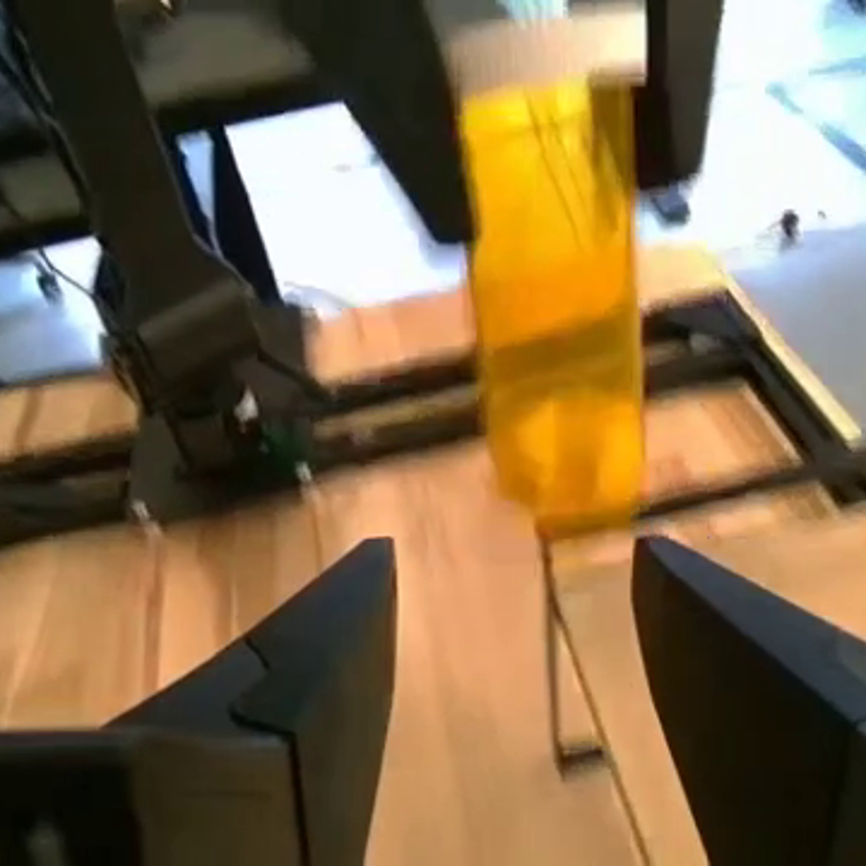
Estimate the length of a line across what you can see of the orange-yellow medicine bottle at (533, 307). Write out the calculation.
Actual size ~ 3.1 cm
Opposite edges: (476, 310), (639, 303)
Apparent size = sqrt((639 - 476)**2 + (310 - 303)**2) = 163 px
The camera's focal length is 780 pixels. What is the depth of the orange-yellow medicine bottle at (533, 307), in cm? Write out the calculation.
Depth = focal length * actual size / apparent size = 780 * 3.1 / 163 = 14.8 cm
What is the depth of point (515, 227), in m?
0.129
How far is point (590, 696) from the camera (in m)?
0.246
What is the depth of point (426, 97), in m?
0.118
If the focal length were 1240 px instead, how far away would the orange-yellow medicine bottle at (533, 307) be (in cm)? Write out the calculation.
Depth = focal length * actual size / apparent size = 1240 * 3.1 / 163 = 23.6 cm
